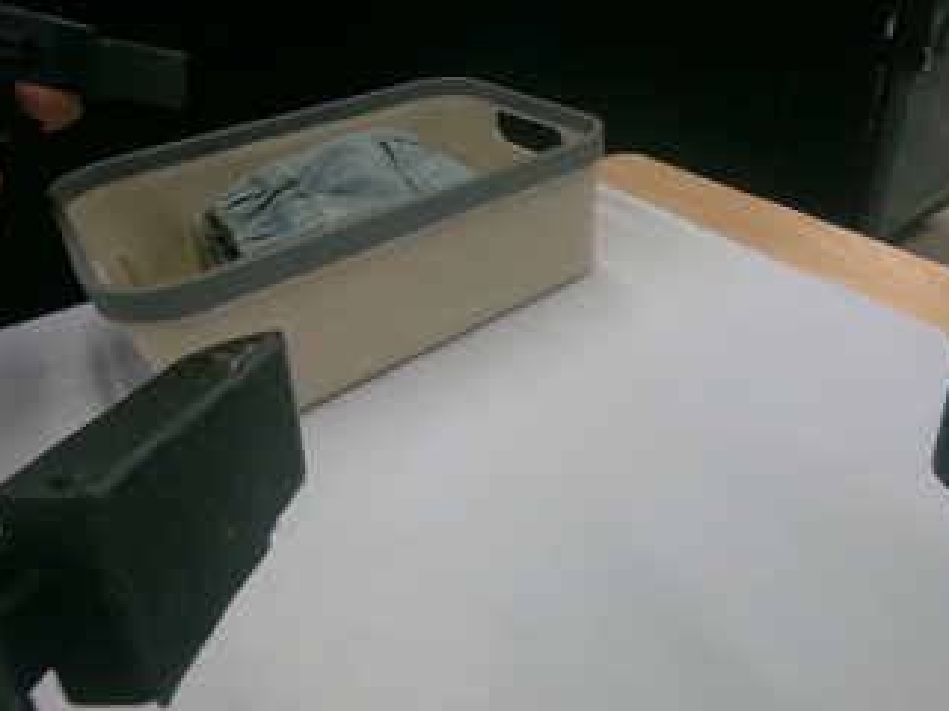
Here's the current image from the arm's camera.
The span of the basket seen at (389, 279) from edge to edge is 24 cm.
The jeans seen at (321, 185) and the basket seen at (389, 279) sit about 10 cm from each other.
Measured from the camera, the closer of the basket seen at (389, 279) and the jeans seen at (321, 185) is the basket.
